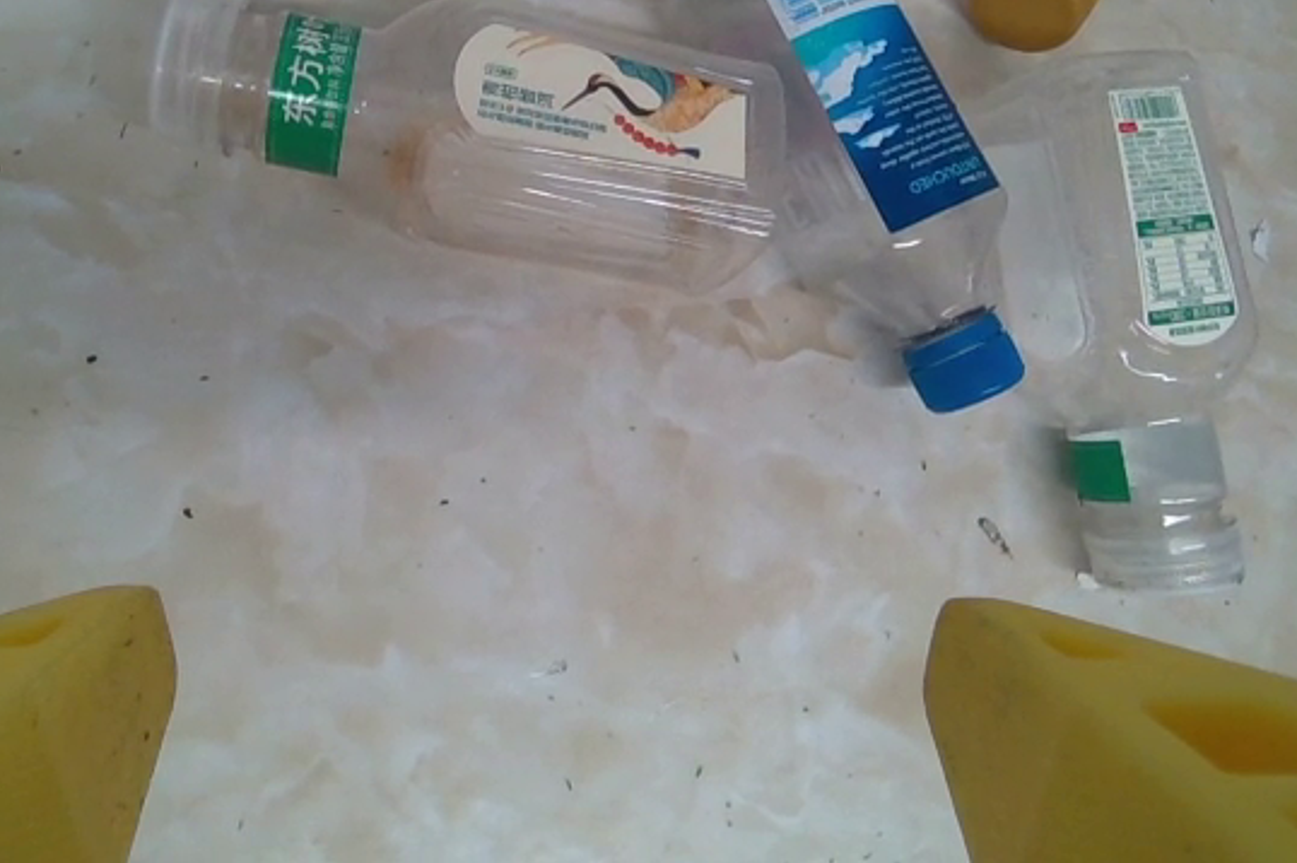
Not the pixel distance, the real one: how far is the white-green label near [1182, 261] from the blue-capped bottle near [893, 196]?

about 92 millimetres

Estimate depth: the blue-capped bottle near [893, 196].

about 259 millimetres

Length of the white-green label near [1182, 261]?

about 76 millimetres

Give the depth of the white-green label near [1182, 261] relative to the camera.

about 272 millimetres

